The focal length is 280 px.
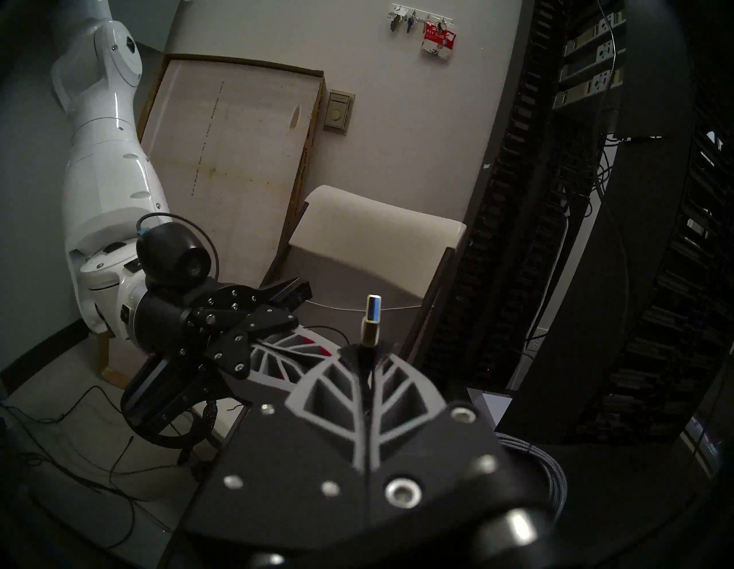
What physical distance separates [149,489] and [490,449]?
998mm

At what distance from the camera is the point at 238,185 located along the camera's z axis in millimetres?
882

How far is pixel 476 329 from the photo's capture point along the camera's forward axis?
980 mm

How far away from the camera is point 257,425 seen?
69mm

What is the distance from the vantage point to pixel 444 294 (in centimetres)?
100.7

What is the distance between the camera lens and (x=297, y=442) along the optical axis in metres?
0.065

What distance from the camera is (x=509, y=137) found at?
31.82 inches

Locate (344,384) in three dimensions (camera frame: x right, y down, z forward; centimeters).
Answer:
(-0.7, 3.7, 9.6)

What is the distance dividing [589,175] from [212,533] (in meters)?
1.151

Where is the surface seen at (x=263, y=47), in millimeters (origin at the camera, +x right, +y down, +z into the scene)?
(-351, -815, 864)

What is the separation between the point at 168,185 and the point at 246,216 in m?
0.305

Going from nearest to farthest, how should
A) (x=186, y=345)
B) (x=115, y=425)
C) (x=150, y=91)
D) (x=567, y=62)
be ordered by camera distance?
1. (x=186, y=345)
2. (x=567, y=62)
3. (x=115, y=425)
4. (x=150, y=91)

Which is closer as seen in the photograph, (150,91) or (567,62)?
(567,62)

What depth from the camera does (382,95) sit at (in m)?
0.901

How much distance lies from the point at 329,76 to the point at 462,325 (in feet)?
3.264

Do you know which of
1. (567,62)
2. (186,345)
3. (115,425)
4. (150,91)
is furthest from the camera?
(150,91)

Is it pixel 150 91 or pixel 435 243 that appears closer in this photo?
pixel 435 243

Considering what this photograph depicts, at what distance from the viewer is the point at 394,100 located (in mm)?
903

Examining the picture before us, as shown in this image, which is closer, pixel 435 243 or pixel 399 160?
pixel 435 243

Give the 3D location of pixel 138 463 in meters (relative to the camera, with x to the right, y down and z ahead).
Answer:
(-0.671, 0.555, 0.669)

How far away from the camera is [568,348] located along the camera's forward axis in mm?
357

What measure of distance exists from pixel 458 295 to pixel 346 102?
0.768 metres

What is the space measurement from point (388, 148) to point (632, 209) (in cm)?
79.4
